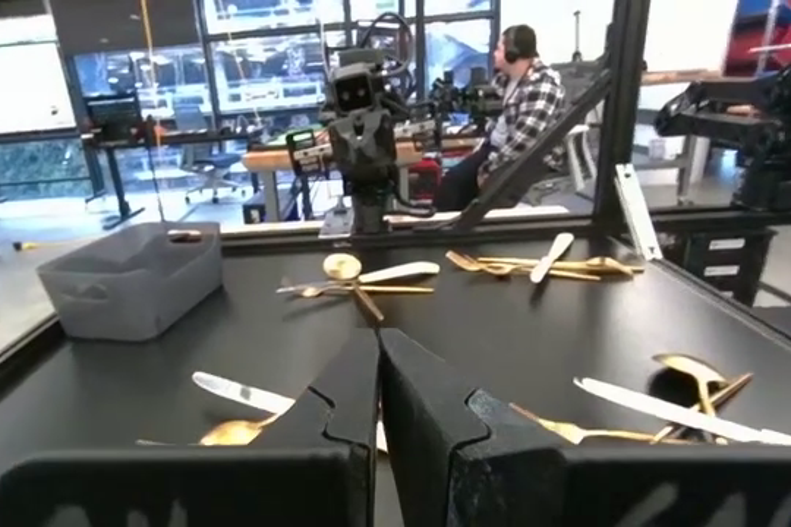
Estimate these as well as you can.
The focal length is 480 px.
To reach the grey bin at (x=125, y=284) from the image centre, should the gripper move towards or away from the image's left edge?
towards
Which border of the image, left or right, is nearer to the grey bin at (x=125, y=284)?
left
